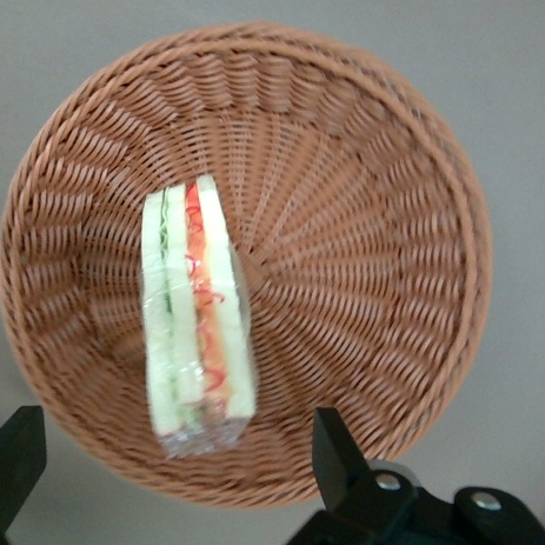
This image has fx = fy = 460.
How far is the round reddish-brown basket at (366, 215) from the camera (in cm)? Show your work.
Actual size: about 28.9 cm
Edges: (22, 369), (465, 158)
Size in pixels = sqrt((465 - 22)^2 + (369 - 158)^2) = 491 px
Distance from the camera = focal length * actual size / size in pixels = 460 * 28.9 / 491 = 27.1 cm
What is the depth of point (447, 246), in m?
0.271
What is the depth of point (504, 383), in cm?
33.1
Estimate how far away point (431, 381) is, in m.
0.278
